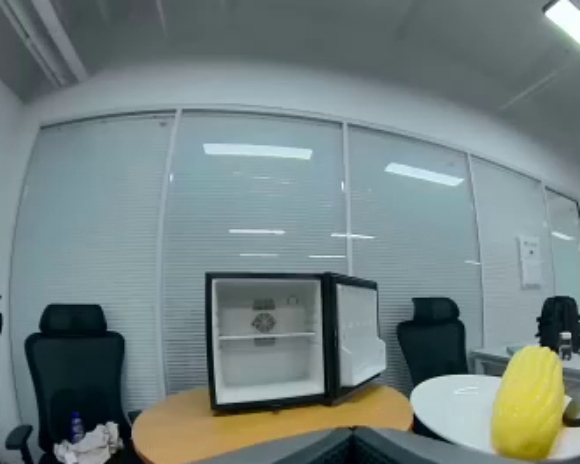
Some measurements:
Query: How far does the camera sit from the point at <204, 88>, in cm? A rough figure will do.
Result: 177 centimeters
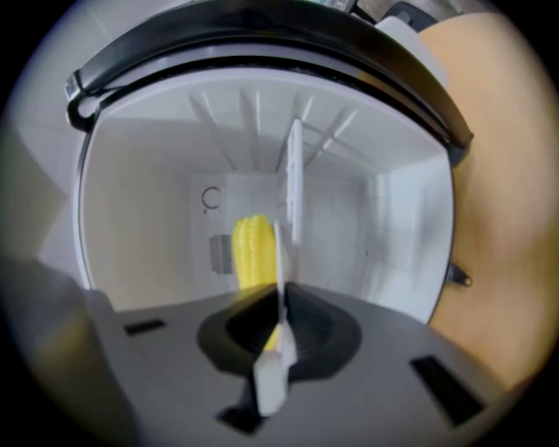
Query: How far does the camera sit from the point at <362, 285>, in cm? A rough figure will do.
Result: 27 centimeters
